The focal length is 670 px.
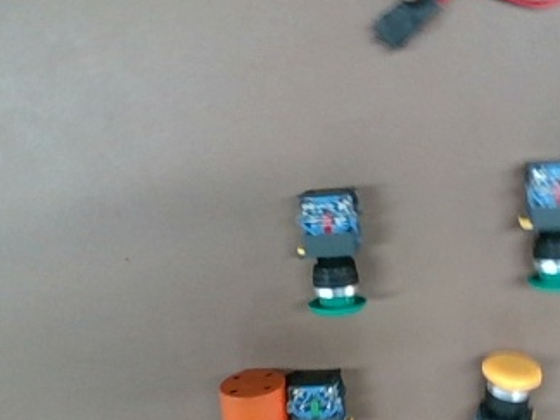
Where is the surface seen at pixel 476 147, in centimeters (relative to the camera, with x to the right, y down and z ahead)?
(12.1, -3.8, 40.6)

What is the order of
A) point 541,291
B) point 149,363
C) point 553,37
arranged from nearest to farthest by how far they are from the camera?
point 553,37 < point 541,291 < point 149,363

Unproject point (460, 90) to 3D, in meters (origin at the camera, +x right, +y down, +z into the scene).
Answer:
(0.109, -0.072, 0.401)

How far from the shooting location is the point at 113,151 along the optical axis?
0.46m

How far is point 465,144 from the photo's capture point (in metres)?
0.41

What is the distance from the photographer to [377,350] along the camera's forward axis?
44.8 centimetres

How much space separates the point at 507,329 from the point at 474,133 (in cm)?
13.1

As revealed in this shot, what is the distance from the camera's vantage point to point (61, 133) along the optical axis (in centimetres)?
46.1

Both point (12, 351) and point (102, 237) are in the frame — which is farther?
point (12, 351)

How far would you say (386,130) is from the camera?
1.364 ft

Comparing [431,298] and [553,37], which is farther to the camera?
[431,298]

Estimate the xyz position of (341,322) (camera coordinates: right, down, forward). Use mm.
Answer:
(42, 76, 449)

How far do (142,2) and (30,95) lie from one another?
9.8cm

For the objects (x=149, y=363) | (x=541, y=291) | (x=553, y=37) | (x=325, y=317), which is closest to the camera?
(x=553, y=37)

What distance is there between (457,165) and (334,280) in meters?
0.10

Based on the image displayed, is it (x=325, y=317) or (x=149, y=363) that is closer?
(x=325, y=317)

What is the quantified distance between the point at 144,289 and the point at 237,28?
0.18 meters

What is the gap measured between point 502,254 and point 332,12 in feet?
0.60

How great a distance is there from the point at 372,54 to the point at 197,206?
14.9 cm

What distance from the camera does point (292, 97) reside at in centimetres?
42.4

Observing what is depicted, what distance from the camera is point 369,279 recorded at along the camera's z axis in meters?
0.44

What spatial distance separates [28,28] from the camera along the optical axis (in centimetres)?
45.1

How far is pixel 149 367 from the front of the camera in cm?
48.6
